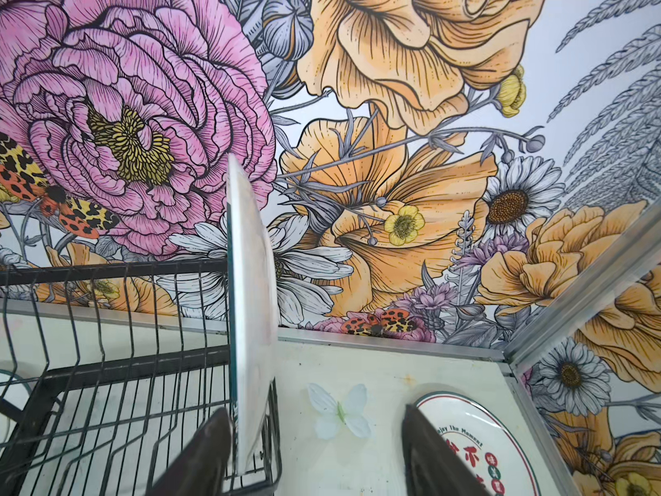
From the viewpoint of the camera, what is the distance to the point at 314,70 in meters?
0.31

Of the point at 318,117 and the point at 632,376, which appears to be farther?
the point at 632,376

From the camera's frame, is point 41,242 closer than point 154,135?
No

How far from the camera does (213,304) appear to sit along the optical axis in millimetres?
514

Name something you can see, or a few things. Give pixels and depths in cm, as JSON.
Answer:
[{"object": "teal-rimmed plate", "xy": [250, 301], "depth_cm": 12.2}]

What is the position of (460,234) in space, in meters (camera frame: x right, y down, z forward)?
(0.197, -0.017, 0.438)

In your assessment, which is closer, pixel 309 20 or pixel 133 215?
pixel 309 20

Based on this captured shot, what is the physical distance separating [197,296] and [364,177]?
0.36m

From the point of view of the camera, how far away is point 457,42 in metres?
0.30

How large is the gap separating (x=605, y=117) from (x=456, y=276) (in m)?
0.26

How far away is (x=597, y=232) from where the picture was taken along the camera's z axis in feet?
1.46

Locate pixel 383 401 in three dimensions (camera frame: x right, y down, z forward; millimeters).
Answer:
(89, 247, 469)

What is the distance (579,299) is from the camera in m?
0.50

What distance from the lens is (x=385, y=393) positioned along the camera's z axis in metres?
0.48

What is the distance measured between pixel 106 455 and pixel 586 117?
0.70 m

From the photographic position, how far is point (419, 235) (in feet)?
1.43

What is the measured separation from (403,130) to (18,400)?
0.61 m

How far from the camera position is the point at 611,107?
342 millimetres
